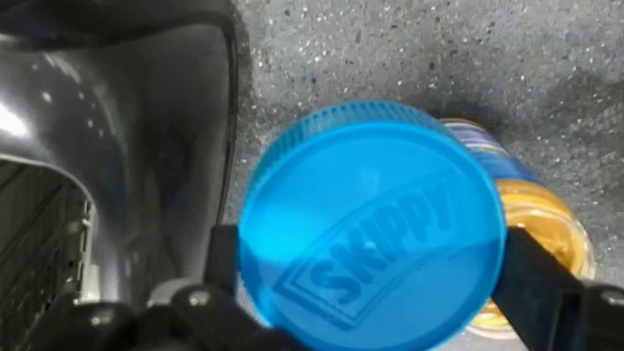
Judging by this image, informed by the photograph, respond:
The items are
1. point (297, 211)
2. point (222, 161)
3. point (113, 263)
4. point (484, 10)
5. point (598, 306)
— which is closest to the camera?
point (598, 306)

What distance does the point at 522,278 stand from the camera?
0.15 meters

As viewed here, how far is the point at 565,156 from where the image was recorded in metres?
0.38

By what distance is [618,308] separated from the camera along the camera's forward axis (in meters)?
0.12

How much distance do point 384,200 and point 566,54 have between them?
24.6 centimetres

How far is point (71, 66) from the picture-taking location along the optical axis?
6.45 inches

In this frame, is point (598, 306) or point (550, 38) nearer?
point (598, 306)

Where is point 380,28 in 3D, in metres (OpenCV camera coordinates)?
(0.038, -0.083, 0.334)

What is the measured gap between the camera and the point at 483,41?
0.34 metres

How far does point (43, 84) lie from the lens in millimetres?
159

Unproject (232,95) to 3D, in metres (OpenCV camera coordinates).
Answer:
(-0.043, -0.043, 0.308)

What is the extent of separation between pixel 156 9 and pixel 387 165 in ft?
0.35

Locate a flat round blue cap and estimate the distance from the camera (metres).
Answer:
(371, 237), 0.156 metres

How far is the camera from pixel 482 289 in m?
0.16

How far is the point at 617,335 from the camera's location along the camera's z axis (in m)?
0.10

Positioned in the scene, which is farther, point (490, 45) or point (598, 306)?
point (490, 45)

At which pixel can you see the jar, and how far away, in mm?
(544,221), 246 mm

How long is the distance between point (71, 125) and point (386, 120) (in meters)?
0.09

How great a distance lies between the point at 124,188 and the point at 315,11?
0.19m
